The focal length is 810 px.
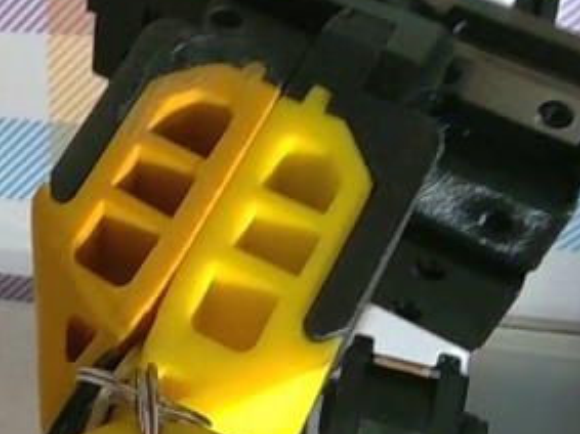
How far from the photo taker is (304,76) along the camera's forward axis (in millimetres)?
129

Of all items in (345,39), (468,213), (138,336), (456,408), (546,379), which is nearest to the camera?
(138,336)

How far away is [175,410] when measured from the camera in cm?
10.5

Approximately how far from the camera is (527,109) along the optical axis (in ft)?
0.491

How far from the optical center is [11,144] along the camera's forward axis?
781mm

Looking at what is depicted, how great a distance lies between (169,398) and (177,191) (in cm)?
3.2

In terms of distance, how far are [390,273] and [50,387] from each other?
0.083 metres

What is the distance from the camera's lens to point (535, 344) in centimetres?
79.9

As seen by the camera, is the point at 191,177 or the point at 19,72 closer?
the point at 191,177

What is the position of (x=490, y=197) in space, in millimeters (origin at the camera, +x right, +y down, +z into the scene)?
(36, -4, 157)

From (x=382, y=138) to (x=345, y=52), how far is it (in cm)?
1.6

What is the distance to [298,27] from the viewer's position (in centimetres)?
14.2

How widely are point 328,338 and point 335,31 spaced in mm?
51

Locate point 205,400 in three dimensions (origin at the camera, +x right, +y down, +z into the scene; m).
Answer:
(-0.011, 0.024, 0.109)

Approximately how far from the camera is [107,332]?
11.0 cm

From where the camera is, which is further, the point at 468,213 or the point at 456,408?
the point at 456,408

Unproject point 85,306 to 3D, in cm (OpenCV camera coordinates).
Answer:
(-2.9, 1.3, 11.2)

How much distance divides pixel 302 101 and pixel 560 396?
66.0cm

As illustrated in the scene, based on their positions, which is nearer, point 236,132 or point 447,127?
point 236,132

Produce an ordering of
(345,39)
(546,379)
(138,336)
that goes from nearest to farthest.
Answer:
1. (138,336)
2. (345,39)
3. (546,379)

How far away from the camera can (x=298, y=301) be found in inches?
4.53

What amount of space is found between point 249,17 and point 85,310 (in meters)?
0.060

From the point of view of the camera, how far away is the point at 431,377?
0.465 meters
